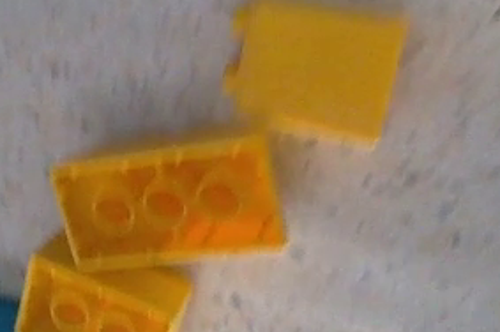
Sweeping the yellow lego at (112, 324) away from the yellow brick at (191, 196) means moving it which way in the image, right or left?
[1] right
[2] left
2

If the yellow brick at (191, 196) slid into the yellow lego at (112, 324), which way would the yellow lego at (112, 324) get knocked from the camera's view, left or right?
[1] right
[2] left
2

